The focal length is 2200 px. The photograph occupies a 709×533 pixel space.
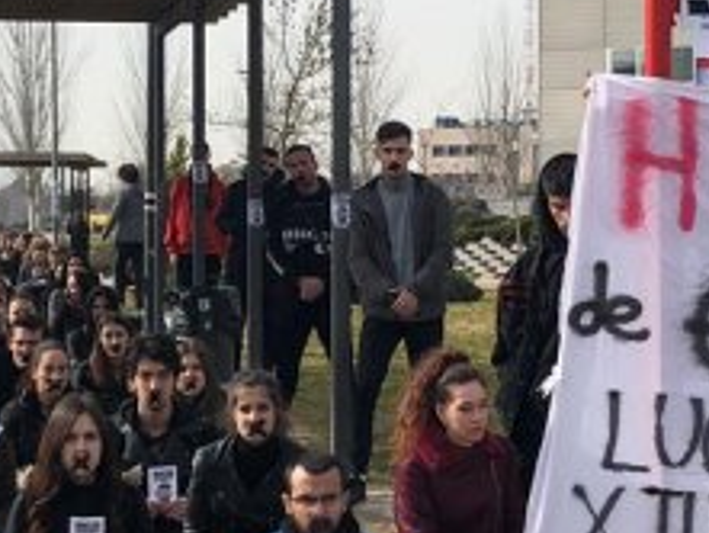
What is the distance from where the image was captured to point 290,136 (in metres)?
31.8

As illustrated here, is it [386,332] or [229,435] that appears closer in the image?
[229,435]

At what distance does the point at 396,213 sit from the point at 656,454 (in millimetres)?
4103

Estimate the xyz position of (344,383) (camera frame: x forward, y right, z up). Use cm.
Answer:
(1127, -5, -60)

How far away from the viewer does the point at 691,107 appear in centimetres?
721

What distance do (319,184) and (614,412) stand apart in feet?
21.5

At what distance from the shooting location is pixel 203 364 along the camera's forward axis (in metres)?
10.1

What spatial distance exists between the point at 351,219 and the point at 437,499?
150 inches

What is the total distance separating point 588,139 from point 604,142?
57 mm

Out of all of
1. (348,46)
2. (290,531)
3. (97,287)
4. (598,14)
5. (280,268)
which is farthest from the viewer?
(598,14)

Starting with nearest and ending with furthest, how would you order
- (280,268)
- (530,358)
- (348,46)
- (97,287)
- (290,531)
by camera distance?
(290,531) < (530,358) < (348,46) < (280,268) < (97,287)

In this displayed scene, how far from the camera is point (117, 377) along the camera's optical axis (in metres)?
11.1

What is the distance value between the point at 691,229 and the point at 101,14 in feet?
44.3

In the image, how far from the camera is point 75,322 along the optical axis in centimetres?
1457

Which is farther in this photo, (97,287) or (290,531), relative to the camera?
(97,287)

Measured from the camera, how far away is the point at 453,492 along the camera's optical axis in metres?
7.46

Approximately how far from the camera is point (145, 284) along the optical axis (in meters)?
20.6

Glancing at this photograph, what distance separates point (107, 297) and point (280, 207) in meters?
1.53

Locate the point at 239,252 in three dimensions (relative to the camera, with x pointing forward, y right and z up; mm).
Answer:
(16743, -878, 110)

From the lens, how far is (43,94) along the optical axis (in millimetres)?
53687

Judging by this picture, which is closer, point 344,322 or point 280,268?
point 344,322

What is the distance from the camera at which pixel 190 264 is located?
18362 mm

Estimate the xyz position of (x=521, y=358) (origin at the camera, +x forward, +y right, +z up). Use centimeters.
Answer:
(828, 63, -35)
